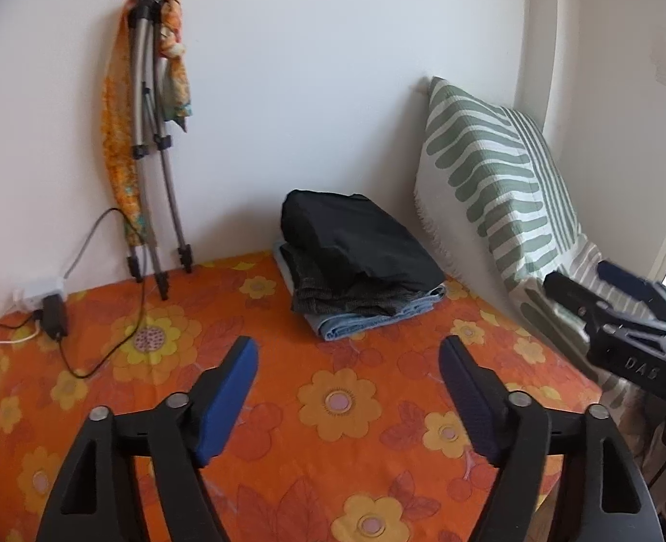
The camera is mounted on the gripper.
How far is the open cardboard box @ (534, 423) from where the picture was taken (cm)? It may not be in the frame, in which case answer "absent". absent
Say the depth of the orange floral sheet @ (306, 423). (Unit: cm)
It may not be in the frame, in which case answer "absent". 30.8 centimeters
